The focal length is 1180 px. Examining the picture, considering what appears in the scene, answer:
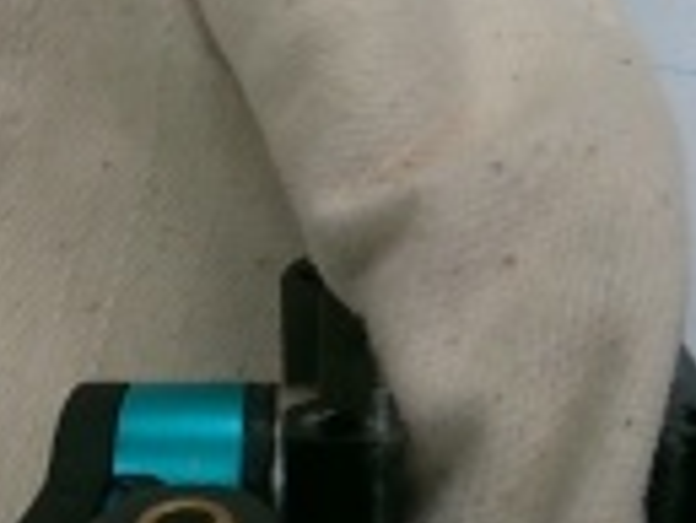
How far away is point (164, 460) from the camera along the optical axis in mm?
85

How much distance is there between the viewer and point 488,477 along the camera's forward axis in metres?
0.084

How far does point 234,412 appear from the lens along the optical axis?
87mm

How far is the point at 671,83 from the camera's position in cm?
15.0

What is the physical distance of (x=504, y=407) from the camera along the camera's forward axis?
0.085 m

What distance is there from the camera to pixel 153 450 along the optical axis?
0.085 metres
